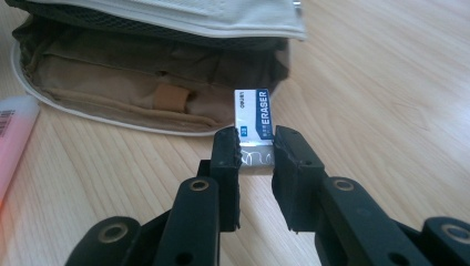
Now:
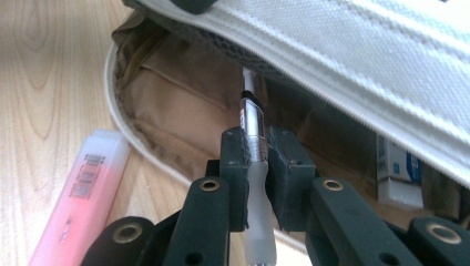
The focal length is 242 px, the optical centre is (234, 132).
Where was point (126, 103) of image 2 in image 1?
[34, 79]
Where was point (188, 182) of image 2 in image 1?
[86, 116]
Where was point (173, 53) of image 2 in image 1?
[67, 41]
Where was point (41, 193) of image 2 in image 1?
out of view
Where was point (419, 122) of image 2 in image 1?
[168, 10]
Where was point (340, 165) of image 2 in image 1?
[193, 81]
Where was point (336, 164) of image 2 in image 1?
[189, 81]
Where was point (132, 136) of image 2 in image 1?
[39, 96]
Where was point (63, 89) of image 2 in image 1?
out of view
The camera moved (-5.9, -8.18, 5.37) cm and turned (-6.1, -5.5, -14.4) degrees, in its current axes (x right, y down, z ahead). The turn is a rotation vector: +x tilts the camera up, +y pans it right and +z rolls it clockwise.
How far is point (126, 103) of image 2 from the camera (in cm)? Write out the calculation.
Same point in image 1: (34, 79)
Lens distortion: small
Without the rotation = (34, 79) rotated by (6.1, 5.5, 14.4) degrees = (85, 12)
Parallax in y = 12 - 103 = -91 px
Pixels from centre = 12 - 132 = -120 px
Depth = (focal length · move down - pixels from centre · move ahead) / parallax = (242 · (-8.18) - (-120) · 5.37) / (-91) = (-1979.56 - (-644.4)) / (-91) = -1335.16 / (-91) = 14.7 cm
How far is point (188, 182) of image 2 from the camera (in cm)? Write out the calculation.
Same point in image 1: (86, 116)
Lens distortion: small
Without the rotation = (86, 116) rotated by (6.1, 5.5, 14.4) degrees = (125, 59)
Parallax in y = 59 - 182 = -123 px
Pixels from centre = 59 - 132 = -73 px
Depth = (focal length · move down - pixels from centre · move ahead) / parallax = (242 · (-8.18) - (-73) · 5.37) / (-123) = (-1979.56 - (-392.01)) / (-123) = -1587.55 / (-123) = 12.9 cm
